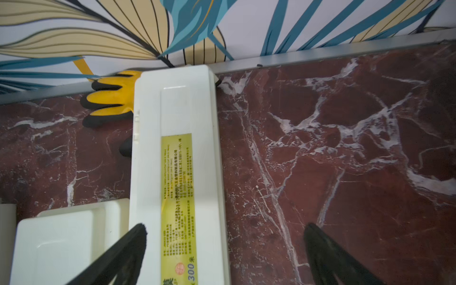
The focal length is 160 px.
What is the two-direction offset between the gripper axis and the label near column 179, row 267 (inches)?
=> Shift 1.5 inches to the left and 2.3 inches down.
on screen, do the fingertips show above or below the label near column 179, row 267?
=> In the shot, the fingertips are above the label near column 179, row 267.
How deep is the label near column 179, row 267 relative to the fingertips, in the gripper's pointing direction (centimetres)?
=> 1.1 centimetres in the pointing direction.
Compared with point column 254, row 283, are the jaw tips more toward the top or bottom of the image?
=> The jaw tips are closer to the top edge than point column 254, row 283.
